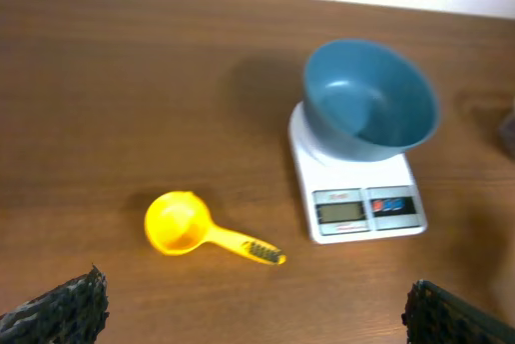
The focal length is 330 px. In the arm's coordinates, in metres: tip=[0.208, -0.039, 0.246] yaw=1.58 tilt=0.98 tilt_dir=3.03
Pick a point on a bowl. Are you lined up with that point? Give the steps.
Bowl: pixel (371, 108)
Going straight down, the gripper lands at: (213, 341)
Gap right in the image ≈ 0.194 m
Gap up in the image ≈ 0.293 m
Image right, in the arm's axes = (cos(yaw), sin(yaw)) = (cos(1.58), sin(1.58)) = (-0.009, 1.000)
Image up, in the arm's axes = (-sin(yaw), cos(yaw)) = (-1.000, -0.009)
Move = gap right × image right + gap up × image up = 0.194 × (-0.009, 1.000) + 0.293 × (-1.000, -0.009) = (-0.295, 0.191) m
Goal = tip + move = (0.208, -0.039) + (-0.295, 0.191) = (-0.087, 0.152) m
Distance to move = √((-0.295)² + 0.191²) = 0.351 m
Lined up (within 0.02 m)? 0.351 ≥ 0.02, so no
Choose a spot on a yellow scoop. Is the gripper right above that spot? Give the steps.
Yellow scoop: pixel (180, 226)
Going straight down, the gripper lands at: (213, 341)
Gap right in the image ≈ -0.046 m
Gap up in the image ≈ 0.113 m
Image right, in the arm's axes = (cos(yaw), sin(yaw)) = (cos(1.58), sin(1.58)) = (-0.009, 1.000)
Image up, in the arm's axes = (-sin(yaw), cos(yaw)) = (-1.000, -0.009)
Move = gap right × image right + gap up × image up = -0.046 × (-0.009, 1.000) + 0.113 × (-1.000, -0.009) = (-0.113, -0.047) m
Goal = tip + move = (0.208, -0.039) + (-0.113, -0.047) = (0.095, -0.086) m
Distance to move = √((-0.113)² + (-0.047)²) = 0.122 m
Lined up (within 0.02 m)? 0.122 ≥ 0.02, so no
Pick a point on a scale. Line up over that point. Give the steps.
Scale: pixel (359, 194)
Going straight down, the gripper lands at: (213, 341)
Gap right in the image ≈ 0.168 m
Gap up in the image ≈ 0.168 m
Image right, in the arm's axes = (cos(yaw), sin(yaw)) = (cos(1.58), sin(1.58)) = (-0.009, 1.000)
Image up, in the arm's axes = (-sin(yaw), cos(yaw)) = (-1.000, -0.009)
Move = gap right × image right + gap up × image up = 0.168 × (-0.009, 1.000) + 0.168 × (-1.000, -0.009) = (-0.170, 0.166) m
Goal = tip + move = (0.208, -0.039) + (-0.170, 0.166) = (0.038, 0.127) m
Distance to move = √((-0.170)² + 0.166²) = 0.238 m
Already lined up (within 0.02 m)? 0.238 ≥ 0.02, so no
